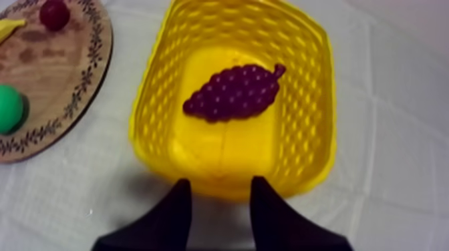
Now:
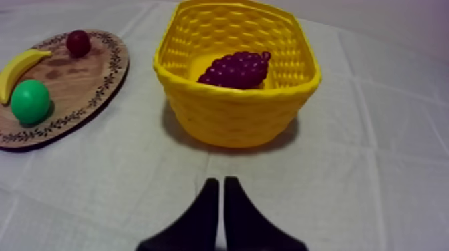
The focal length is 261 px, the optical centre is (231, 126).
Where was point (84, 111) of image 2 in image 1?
[60, 123]
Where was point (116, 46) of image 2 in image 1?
[99, 20]
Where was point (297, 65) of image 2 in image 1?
[313, 107]
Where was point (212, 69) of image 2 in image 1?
[210, 86]
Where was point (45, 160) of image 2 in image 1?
[26, 180]
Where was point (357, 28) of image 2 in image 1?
[391, 21]
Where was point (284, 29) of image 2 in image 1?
[310, 42]
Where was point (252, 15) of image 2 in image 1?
[274, 14]
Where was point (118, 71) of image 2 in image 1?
[98, 64]
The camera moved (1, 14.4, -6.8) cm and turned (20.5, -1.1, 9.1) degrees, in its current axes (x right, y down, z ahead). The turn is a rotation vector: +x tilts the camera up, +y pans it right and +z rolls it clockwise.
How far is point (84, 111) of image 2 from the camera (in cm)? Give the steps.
In image 1: (60, 123)
Lens distortion: too large to triangulate
Estimated depth: about 31.8 cm
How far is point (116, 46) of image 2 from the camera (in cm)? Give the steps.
In image 1: (99, 20)
Lens distortion: too large to triangulate
Estimated depth: about 42.2 cm
